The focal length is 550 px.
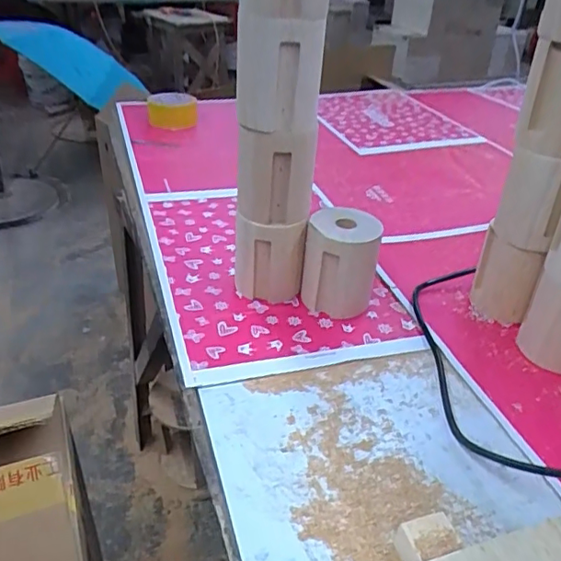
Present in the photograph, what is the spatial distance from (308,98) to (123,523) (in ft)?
3.17

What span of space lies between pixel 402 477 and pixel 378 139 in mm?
871

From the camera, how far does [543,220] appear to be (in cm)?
56.1

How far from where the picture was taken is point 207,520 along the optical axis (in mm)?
1153

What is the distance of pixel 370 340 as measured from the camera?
1.962 feet

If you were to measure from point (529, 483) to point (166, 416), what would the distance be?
81.9 centimetres

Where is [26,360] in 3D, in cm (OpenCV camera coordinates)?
(-69.9, 21.9, 152.6)

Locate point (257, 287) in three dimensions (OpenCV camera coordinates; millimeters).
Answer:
(-26, 8, 639)

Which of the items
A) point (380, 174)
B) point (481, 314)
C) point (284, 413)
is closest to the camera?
point (284, 413)

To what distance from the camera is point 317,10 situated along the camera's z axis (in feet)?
1.68

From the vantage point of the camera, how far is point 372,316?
63.6cm

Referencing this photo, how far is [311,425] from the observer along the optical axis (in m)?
0.49

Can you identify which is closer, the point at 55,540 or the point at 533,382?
the point at 55,540

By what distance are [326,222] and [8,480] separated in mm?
389

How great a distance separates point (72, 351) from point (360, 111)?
3.364 feet

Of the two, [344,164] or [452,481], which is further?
[344,164]

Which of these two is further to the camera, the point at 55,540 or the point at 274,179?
the point at 274,179

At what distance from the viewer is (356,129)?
125.3 centimetres

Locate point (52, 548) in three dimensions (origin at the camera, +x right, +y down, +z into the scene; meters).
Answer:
(-0.188, 0.221, 0.458)

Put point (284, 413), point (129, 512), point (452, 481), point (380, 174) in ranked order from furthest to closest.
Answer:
1. point (129, 512)
2. point (380, 174)
3. point (284, 413)
4. point (452, 481)

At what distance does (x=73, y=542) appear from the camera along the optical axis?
1.526 ft

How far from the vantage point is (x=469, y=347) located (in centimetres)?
59.5

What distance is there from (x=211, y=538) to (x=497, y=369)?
0.79 metres
